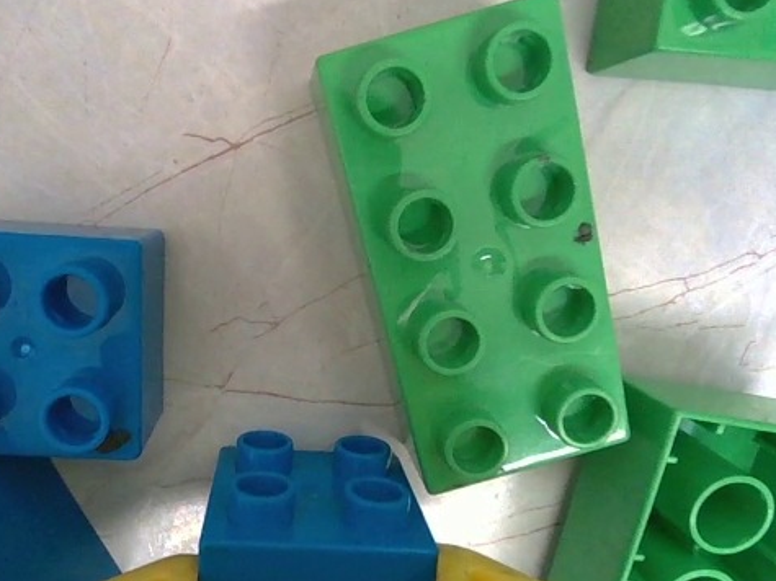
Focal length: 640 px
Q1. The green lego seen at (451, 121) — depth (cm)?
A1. About 8.2 centimeters from the camera.

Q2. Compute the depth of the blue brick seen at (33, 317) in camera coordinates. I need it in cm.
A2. Estimated at 8.6 centimeters.

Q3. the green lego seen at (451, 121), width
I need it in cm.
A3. Maybe 3.1 centimeters.

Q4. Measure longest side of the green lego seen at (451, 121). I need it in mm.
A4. Around 61 millimeters long.

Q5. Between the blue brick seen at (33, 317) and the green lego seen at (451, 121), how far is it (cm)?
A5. The distance is about 6.1 centimeters.

